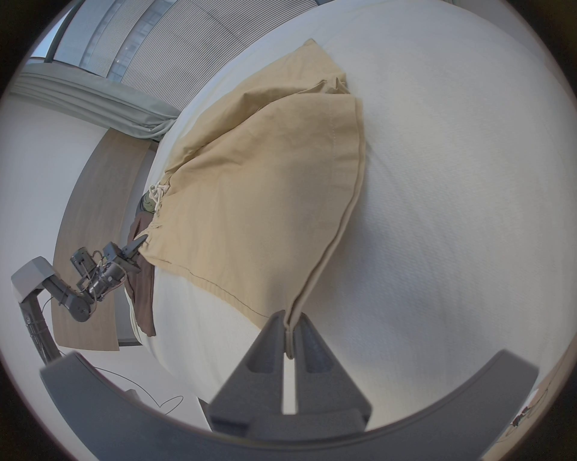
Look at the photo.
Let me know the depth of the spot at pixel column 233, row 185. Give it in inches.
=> 6.5 in from the camera.
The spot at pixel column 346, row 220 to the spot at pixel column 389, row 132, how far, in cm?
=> roughly 7.8 cm
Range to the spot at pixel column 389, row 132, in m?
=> It's roughly 0.092 m from the lens.
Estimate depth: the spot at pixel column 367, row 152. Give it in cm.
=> Somewhere near 10.0 cm.
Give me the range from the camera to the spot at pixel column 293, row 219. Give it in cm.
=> About 11.9 cm.
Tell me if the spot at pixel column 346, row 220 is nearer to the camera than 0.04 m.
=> no
